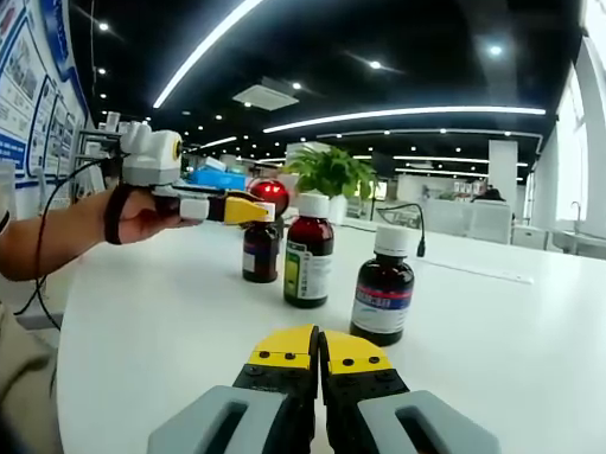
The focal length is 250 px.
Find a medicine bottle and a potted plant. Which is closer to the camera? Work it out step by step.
Medicine bottle: pixel (310, 235), depth ≈ 24.1 cm
Potted plant: pixel (333, 173), depth ≈ 95.5 cm
Depths: 24.1 < 95.5
Answer: medicine bottle
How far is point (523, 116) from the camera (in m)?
3.22
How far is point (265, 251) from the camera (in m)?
0.30
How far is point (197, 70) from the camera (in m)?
3.30
